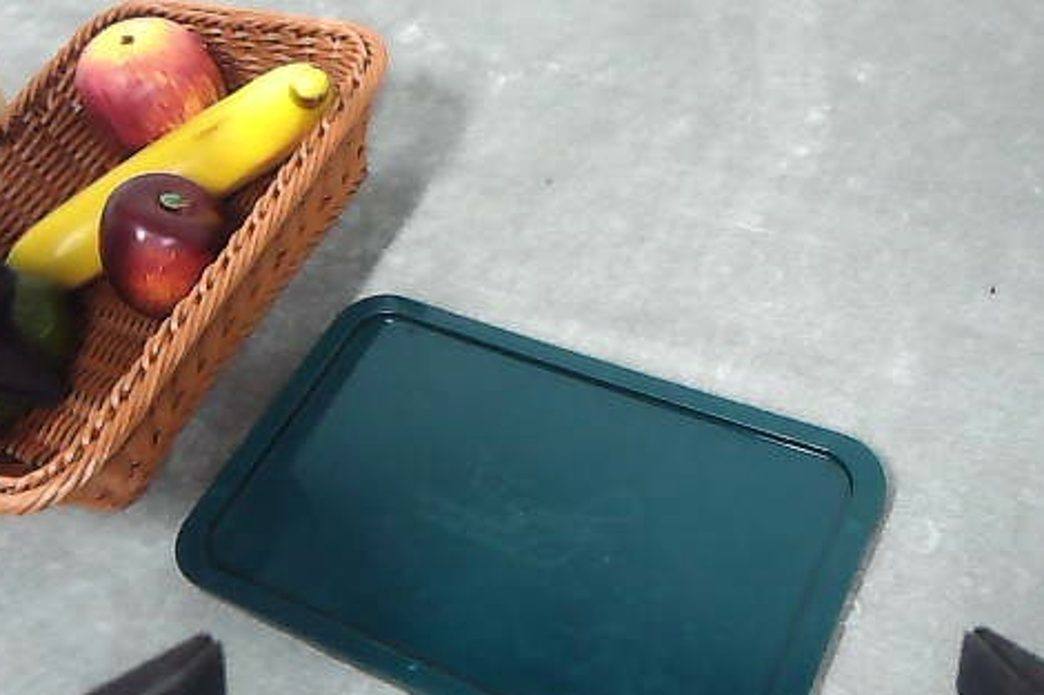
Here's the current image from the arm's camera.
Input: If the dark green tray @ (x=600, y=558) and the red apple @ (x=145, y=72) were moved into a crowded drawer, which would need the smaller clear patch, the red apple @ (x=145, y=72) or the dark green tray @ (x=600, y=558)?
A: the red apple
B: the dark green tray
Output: A
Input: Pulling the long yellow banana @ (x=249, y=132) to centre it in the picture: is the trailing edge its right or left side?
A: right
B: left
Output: B
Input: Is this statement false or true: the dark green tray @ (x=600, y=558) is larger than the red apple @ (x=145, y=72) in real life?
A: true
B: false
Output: A
